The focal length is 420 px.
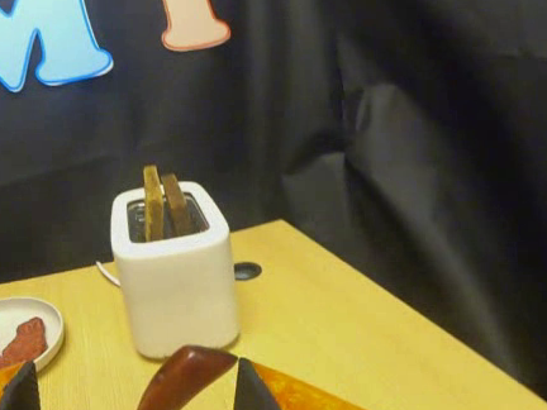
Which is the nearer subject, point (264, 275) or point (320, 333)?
point (320, 333)

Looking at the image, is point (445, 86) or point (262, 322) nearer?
point (262, 322)

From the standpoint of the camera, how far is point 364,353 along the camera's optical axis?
425mm

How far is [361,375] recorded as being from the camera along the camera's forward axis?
0.392 meters

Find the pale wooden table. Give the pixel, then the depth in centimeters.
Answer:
(323, 330), 46.9 centimeters

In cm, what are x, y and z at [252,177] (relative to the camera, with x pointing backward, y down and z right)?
(-98.5, -7.4, -4.9)

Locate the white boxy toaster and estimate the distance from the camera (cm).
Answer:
[176, 286], 39.1 cm

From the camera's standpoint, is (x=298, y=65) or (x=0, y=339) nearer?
(x=0, y=339)

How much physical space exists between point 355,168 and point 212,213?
23.94 inches

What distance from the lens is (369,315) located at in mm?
491

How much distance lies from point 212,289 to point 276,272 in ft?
0.696

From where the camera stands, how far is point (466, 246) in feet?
2.554

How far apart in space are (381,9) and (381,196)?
0.473 meters

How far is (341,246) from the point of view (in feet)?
3.315

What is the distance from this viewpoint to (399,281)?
907 millimetres

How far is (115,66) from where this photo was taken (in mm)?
759

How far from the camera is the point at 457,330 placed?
0.771 meters

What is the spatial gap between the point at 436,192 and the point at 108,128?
27.96 inches

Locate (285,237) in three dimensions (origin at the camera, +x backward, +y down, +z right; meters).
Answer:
(-0.723, 0.064, 0.023)
